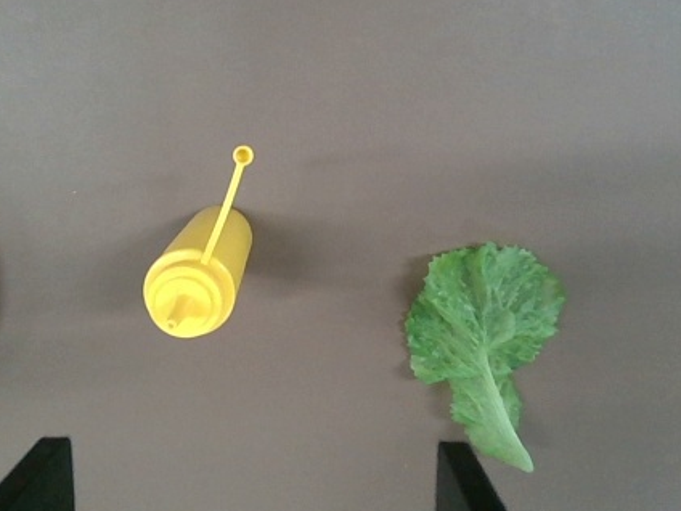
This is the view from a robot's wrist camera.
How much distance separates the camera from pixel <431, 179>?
Somewhere near 45.6 cm.
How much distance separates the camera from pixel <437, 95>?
Somewhere near 44.1 cm.
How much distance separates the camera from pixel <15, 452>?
Somewhere near 48.2 cm.
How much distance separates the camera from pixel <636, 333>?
Somewhere near 49.9 cm.
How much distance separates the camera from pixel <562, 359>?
Somewhere near 50.0 cm.
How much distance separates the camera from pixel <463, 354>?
Somewhere near 47.1 cm.
